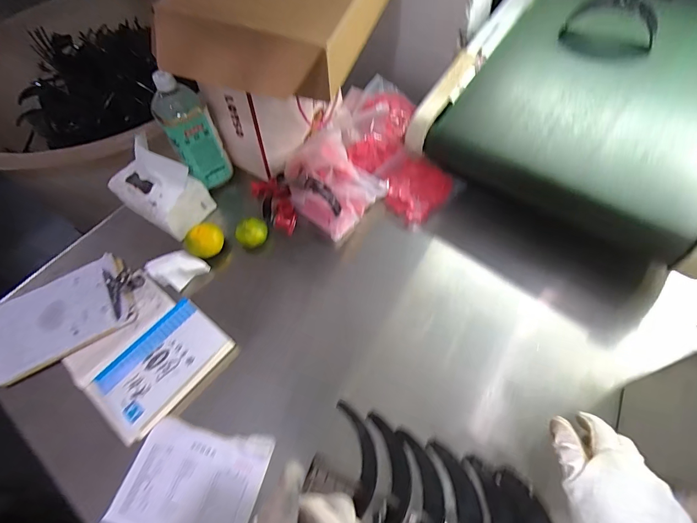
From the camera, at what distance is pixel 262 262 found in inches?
26.33

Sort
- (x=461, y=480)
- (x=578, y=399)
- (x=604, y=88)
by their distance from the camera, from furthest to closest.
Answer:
(x=604, y=88)
(x=578, y=399)
(x=461, y=480)

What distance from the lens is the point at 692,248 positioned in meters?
0.502

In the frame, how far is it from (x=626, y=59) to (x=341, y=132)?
1.619 ft

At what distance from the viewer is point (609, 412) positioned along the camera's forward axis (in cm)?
51.5

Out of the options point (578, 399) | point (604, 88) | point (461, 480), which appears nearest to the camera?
point (461, 480)

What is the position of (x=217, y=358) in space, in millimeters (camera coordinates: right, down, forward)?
(-193, 144, 555)

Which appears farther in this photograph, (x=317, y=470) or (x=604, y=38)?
(x=604, y=38)

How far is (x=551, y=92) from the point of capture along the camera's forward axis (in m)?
0.632

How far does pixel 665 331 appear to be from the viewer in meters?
0.598

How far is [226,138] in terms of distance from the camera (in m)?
0.692

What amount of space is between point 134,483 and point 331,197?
50.8 cm

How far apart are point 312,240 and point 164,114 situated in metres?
0.314

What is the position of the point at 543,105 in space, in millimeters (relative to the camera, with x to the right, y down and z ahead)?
(324, -258, 624)

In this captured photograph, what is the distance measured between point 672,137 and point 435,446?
0.566 meters

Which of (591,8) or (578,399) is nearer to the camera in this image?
(578,399)

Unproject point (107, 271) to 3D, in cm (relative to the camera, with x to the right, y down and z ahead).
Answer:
(-42.3, 1.7, 66.0)

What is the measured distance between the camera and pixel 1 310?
0.626m

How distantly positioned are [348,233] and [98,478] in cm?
54.9

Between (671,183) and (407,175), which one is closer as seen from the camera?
(671,183)

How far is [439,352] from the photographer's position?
56.3cm

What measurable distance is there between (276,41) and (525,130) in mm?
416

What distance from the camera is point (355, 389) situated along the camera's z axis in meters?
0.536
